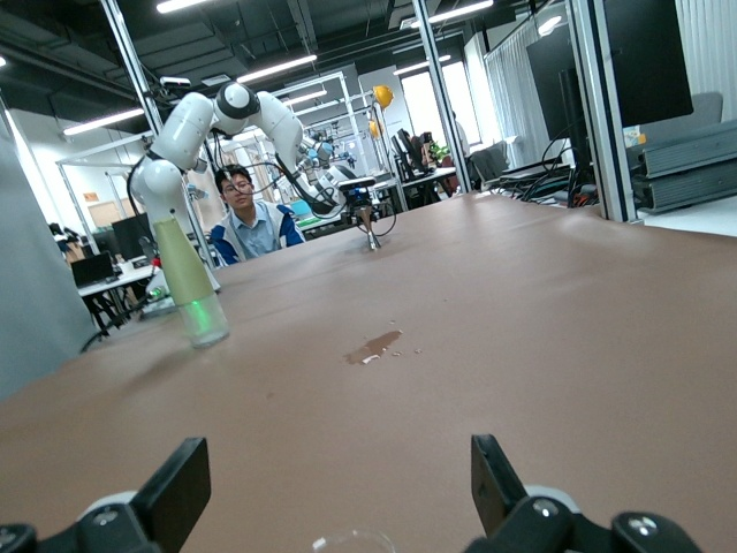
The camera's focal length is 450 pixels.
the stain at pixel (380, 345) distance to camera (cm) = 57.2
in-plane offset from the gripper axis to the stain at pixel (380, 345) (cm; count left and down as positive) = [-2.7, 7.2]
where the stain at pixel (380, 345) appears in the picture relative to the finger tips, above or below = above
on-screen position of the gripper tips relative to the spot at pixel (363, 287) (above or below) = below
